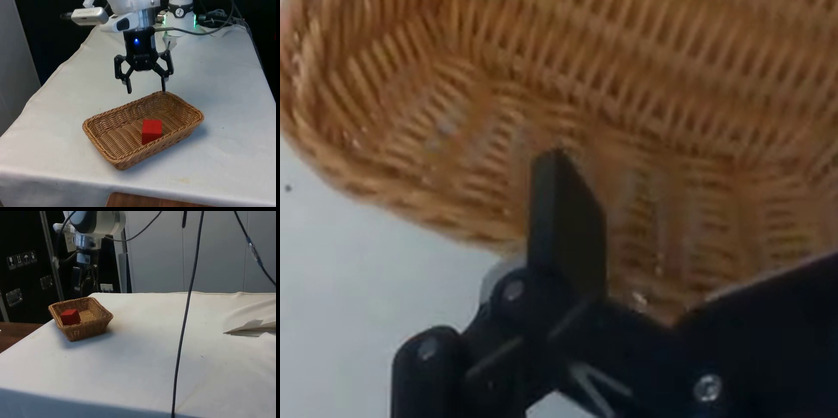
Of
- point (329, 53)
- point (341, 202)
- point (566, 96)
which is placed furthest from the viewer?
point (341, 202)

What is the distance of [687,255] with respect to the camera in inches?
14.60

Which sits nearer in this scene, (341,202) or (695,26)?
(695,26)

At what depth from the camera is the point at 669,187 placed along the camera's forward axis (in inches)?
15.07

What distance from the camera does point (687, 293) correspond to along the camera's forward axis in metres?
0.363

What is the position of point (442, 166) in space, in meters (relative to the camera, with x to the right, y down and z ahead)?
(-0.035, -0.013, 0.369)

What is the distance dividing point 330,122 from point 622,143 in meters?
0.090

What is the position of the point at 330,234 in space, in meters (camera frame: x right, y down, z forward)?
(-0.086, 0.010, 0.462)

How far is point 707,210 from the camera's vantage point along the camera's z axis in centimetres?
38.1

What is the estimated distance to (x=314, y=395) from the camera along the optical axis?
0.511 meters

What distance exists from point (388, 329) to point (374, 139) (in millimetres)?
133

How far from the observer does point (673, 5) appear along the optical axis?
0.363m

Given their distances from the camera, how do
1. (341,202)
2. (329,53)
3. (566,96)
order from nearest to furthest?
(329,53), (566,96), (341,202)

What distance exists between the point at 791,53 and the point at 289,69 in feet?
0.479

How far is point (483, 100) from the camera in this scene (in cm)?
38.6

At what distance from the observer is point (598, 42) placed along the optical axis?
0.375m

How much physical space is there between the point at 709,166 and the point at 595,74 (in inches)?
1.84

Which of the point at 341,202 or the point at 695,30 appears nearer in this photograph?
the point at 695,30

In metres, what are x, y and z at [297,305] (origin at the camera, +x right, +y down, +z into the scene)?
(-0.103, 0.038, 0.486)

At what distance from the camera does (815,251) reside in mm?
370

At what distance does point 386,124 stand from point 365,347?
145mm

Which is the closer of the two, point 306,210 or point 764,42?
point 764,42

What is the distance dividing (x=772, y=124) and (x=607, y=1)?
0.065 metres
